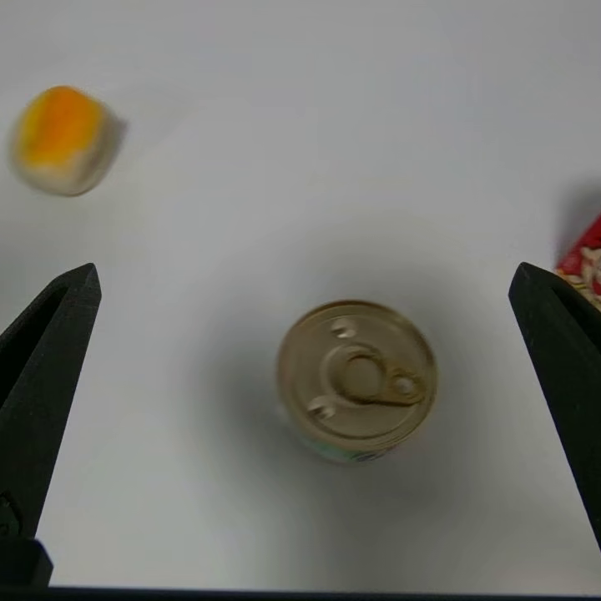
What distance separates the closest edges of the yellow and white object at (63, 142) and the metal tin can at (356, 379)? 6 in
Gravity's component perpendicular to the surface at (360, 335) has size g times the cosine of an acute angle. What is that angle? 5 degrees
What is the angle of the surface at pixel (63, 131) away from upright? 80 degrees
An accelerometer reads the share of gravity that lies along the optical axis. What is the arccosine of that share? 29 degrees
